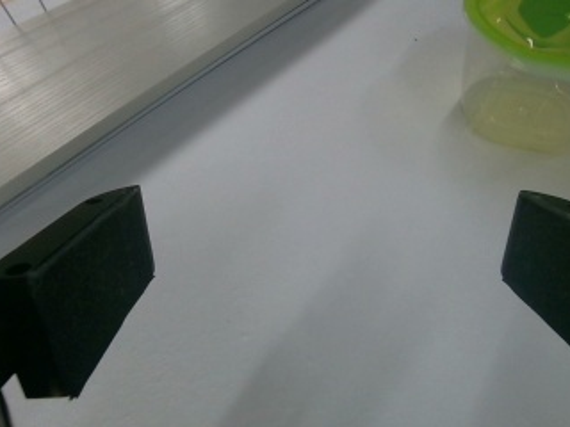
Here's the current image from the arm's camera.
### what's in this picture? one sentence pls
Two dark gripper fingers are open above a pale, plain surface, with part of a clear container with a green lid at the upper right.

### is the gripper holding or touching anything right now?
No, the fingers are open with nothing between them.

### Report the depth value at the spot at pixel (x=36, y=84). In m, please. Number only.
0.253

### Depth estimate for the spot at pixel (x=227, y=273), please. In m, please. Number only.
0.180

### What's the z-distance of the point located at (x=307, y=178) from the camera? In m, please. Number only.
0.210

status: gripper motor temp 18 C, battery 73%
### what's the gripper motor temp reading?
The gripper motor temp is 18 C.

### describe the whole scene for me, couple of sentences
A smooth whitish surface fills most of the view, with soft shadows across it and a black finger at each side. A clear container with a bright green lid is cut off at the top right. A pale, streaky panel or ledge runs diagonally across the top left corner.

